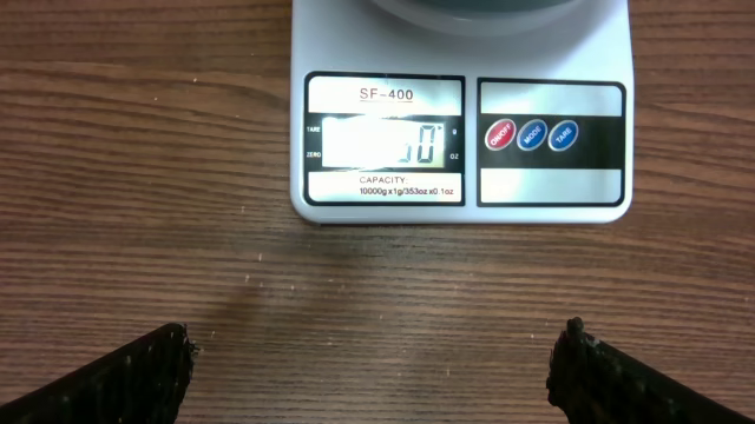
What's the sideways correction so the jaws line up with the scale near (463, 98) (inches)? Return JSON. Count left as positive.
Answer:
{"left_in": -1.4}
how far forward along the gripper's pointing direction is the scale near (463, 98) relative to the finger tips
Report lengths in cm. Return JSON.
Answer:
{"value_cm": 9.8}
